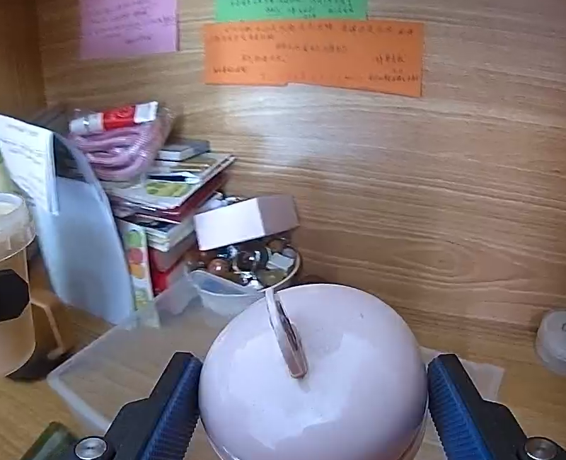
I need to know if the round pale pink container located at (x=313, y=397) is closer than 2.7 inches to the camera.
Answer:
No.
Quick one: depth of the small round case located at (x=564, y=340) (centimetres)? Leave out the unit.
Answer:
32.4
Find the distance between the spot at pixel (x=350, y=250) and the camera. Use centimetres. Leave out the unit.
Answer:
43.2
